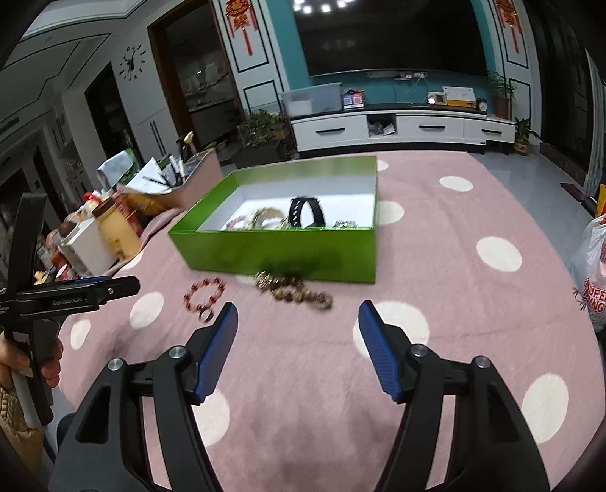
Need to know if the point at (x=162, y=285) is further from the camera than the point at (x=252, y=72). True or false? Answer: false
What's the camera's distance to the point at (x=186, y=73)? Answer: It's 119.3 inches away.
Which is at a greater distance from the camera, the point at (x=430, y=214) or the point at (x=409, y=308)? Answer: The point at (x=430, y=214) is further away.
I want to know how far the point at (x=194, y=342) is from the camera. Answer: That's 3.2 inches.
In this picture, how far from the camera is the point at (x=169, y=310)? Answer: Maybe 11.0 inches.
